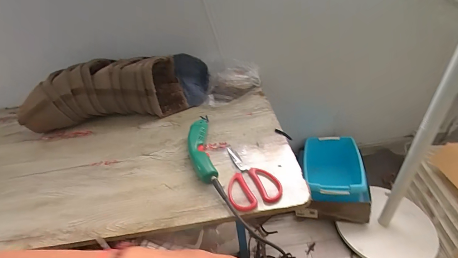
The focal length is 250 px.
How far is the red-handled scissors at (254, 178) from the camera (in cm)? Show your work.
Edges: (226, 150), (282, 186)
Actual size across the view ≈ 14.5 cm
Apparent size = √((282 − 226)² + (186 − 150)²) = 67 px
Distance from the camera = focal length × actual size ÷ apparent size = 250 × 14.5 ÷ 67 = 54.1 cm
